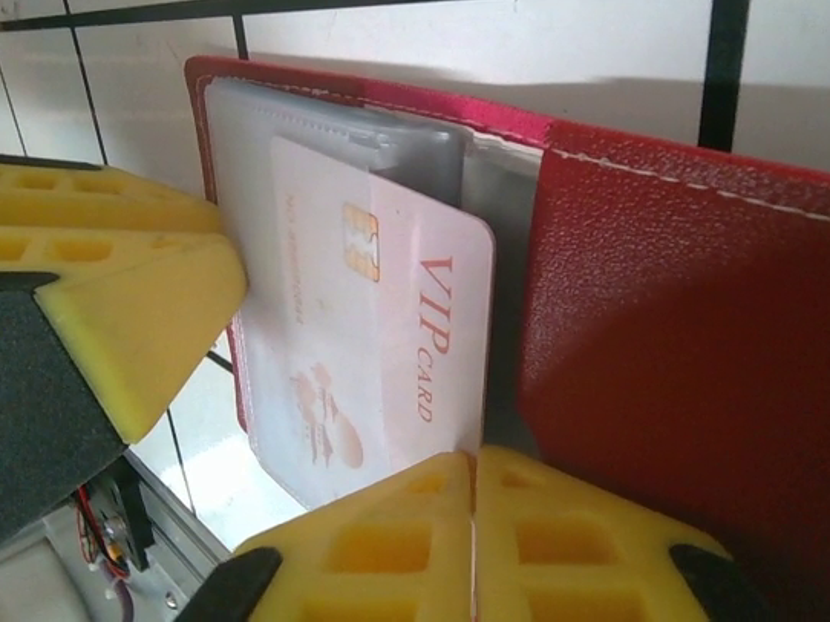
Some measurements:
The Euclidean distance from the gripper fingertips to the whitish credit card at pixel [375, 324] is 2.9 centimetres.
